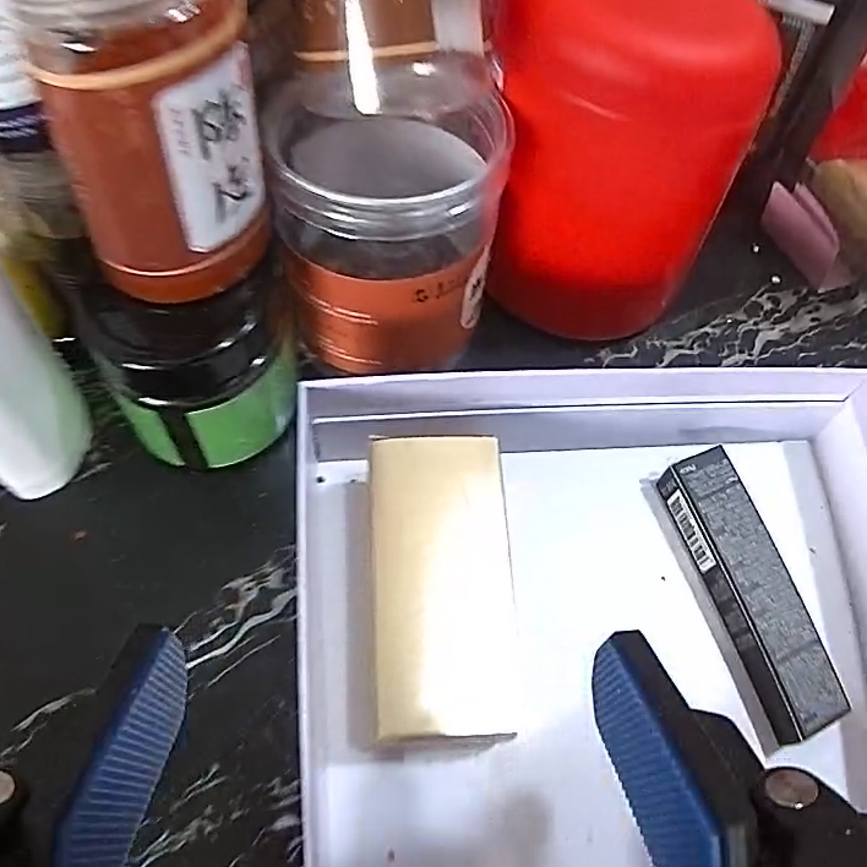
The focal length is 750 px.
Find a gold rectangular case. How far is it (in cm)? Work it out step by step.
Pixel: (441, 593)
Opposite edges: (370, 593), (514, 591)
Size in pixels = √((514 - 370)² + (593 - 591)²) = 144 px
Physical size ≈ 4.4 cm
Depth = focal length · physical size / size in pixels = 750 · 4.4 / 144 = 22.9 cm
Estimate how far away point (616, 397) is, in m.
0.258
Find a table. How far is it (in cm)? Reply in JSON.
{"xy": [165, 593], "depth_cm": 26.8}
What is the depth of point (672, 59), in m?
0.192
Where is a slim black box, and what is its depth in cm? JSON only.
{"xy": [753, 593], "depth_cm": 24.4}
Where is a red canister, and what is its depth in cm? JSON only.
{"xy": [631, 127], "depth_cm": 21.2}
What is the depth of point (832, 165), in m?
0.296
